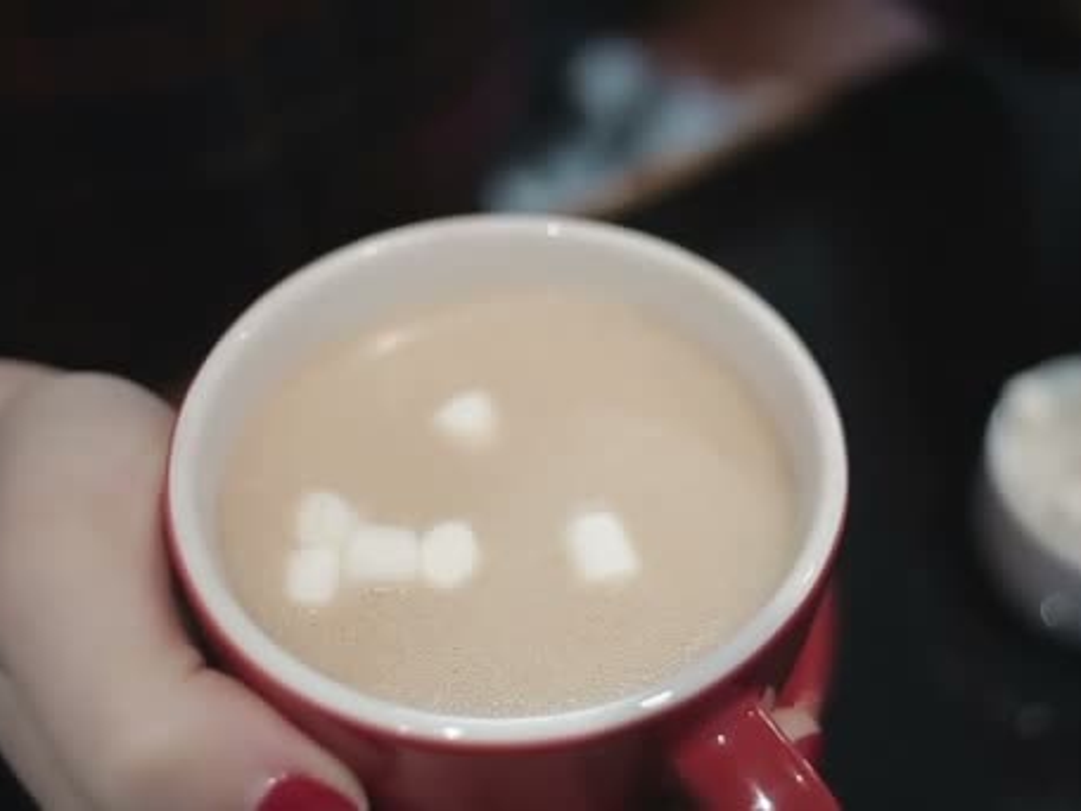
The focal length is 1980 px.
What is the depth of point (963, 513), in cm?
38.2
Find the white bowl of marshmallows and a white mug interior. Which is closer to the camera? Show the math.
White bowl of marshmallows: at (1075, 518), depth: about 38.7 cm
White mug interior: at (468, 273), depth: about 30.6 cm
Compare the depths: 30.6 < 38.7
Answer: white mug interior
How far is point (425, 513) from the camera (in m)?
0.28
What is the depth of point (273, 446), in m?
0.29
